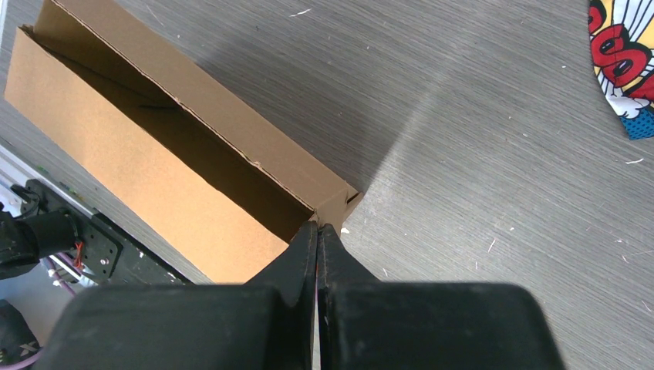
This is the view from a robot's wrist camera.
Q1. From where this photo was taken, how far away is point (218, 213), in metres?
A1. Around 0.208 metres.

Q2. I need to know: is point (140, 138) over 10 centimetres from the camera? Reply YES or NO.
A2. YES

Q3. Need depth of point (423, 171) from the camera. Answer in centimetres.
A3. It's 34.4 centimetres away.

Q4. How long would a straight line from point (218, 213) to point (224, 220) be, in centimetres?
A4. Roughly 0.6 centimetres.

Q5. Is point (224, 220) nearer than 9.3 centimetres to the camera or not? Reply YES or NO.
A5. NO

